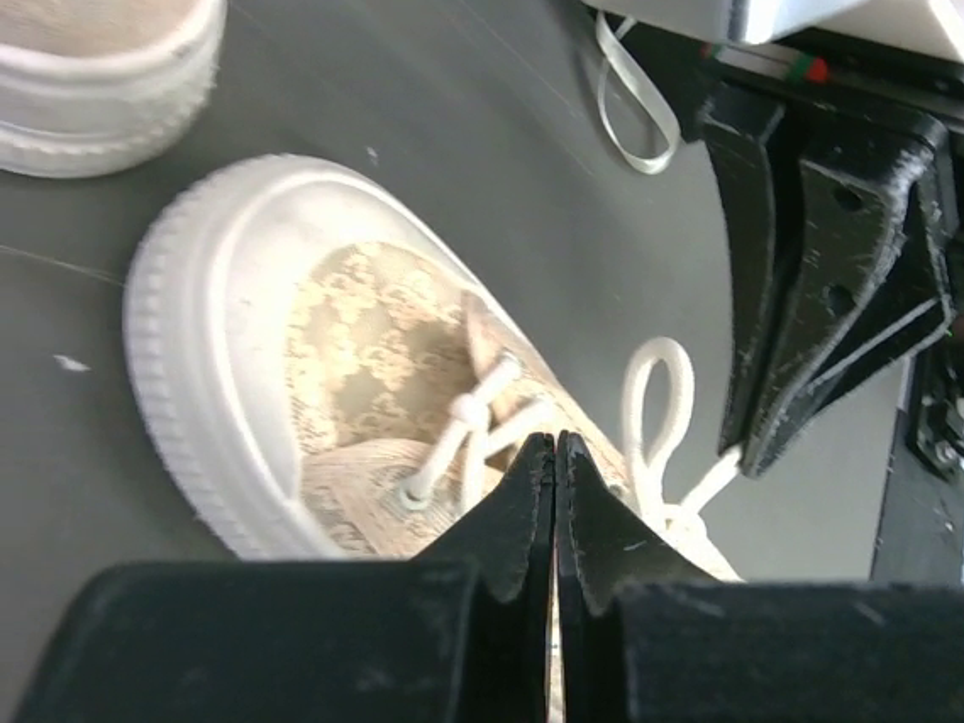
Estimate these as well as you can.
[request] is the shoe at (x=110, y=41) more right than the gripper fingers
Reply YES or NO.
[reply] NO.
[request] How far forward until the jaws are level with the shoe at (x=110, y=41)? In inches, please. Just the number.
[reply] 2.3
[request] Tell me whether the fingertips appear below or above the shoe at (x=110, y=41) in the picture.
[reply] Below.
